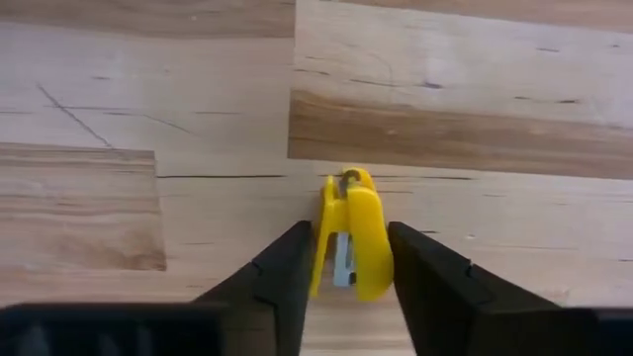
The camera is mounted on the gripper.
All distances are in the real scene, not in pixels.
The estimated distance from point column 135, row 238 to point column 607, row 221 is 178 mm.
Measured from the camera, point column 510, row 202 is 118 mm away.
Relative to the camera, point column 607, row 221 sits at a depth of 125 mm.
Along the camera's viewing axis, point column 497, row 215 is 119 mm out.
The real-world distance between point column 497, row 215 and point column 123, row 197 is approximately 132 mm.
